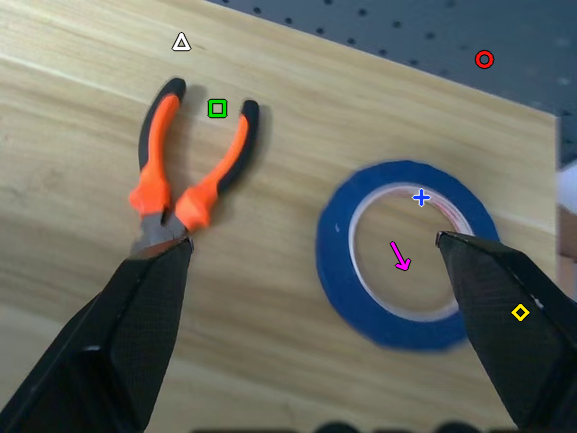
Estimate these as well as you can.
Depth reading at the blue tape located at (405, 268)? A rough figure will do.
216 mm.
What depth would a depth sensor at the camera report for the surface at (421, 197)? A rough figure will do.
233 mm.
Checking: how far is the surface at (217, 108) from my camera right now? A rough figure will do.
233 mm.
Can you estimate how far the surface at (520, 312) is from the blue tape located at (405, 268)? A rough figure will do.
150 mm.
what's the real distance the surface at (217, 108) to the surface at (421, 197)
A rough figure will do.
146 mm.
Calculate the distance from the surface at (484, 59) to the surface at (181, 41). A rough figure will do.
214 mm.
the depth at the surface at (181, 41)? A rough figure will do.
246 mm.
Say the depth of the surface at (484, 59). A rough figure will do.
249 mm.
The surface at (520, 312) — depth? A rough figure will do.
70 mm.
